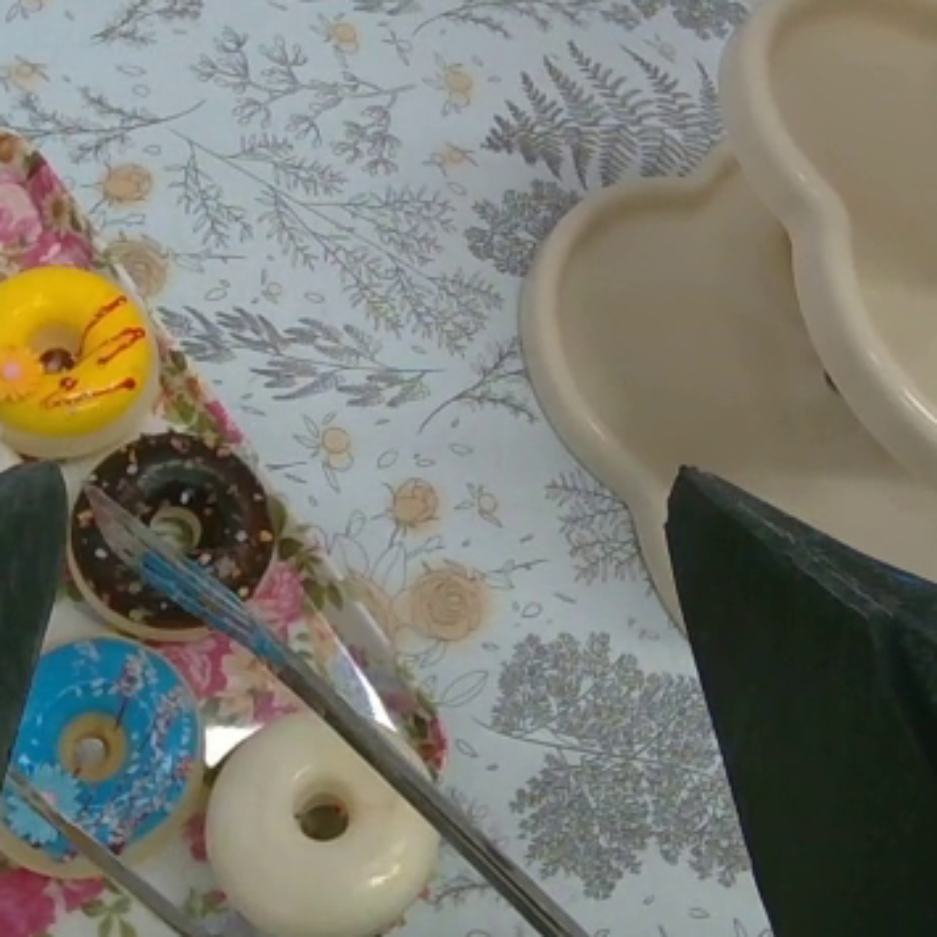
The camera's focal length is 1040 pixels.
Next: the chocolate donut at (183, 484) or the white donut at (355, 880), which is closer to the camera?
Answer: white donut
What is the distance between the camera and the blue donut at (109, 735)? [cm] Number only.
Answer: 30
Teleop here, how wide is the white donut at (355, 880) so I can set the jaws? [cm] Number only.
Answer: 7
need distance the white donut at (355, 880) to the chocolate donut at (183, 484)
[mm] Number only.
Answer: 132
